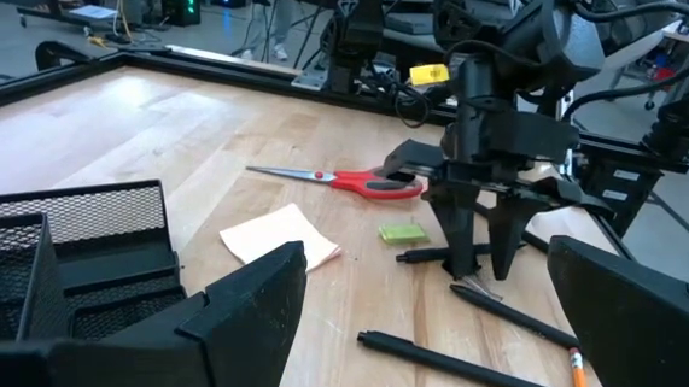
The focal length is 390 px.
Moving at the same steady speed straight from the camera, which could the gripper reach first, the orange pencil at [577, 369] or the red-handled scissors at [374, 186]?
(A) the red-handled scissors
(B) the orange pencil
(B) the orange pencil
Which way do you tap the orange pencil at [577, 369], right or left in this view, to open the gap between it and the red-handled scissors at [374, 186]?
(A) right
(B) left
(A) right
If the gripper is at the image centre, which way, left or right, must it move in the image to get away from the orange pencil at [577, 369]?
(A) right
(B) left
(B) left
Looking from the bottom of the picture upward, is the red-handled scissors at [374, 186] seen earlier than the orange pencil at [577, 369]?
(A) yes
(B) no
(B) no
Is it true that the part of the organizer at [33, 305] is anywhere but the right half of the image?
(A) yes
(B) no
(A) yes
